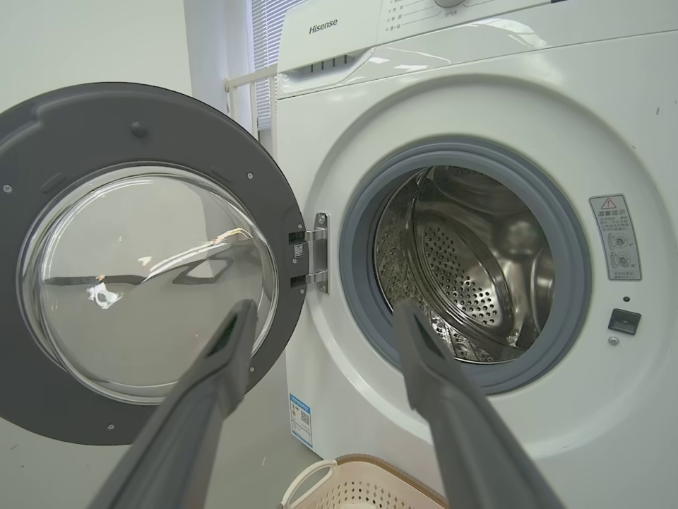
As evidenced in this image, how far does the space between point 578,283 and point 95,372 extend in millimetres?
546

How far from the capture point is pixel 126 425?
42.9 cm

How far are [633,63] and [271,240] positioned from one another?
43.1 cm

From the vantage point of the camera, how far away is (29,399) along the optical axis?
14.06 inches

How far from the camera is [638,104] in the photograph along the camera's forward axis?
303mm

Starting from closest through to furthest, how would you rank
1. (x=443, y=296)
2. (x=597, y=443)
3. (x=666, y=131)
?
(x=666, y=131) → (x=597, y=443) → (x=443, y=296)

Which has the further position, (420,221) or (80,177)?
(420,221)

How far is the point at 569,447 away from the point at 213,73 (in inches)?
79.23

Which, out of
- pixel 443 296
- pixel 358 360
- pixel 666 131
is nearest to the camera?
pixel 666 131

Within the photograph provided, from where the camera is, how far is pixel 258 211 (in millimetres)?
502

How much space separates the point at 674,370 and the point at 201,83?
1.930 meters

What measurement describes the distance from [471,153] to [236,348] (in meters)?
0.396

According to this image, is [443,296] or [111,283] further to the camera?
[443,296]

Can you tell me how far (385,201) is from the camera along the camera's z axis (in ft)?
1.881

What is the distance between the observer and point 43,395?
0.366 metres

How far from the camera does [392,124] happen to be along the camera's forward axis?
476 millimetres

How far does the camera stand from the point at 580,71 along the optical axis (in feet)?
1.070

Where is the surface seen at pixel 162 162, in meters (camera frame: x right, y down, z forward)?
(-0.214, -0.111, 0.414)

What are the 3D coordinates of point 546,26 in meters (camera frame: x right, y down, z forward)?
(0.190, -0.208, 0.341)

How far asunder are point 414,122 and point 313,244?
24.1cm

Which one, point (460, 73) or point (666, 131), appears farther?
point (460, 73)

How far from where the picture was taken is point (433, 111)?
0.436 m

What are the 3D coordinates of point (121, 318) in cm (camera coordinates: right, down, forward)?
(-25.5, 7.4, 38.3)
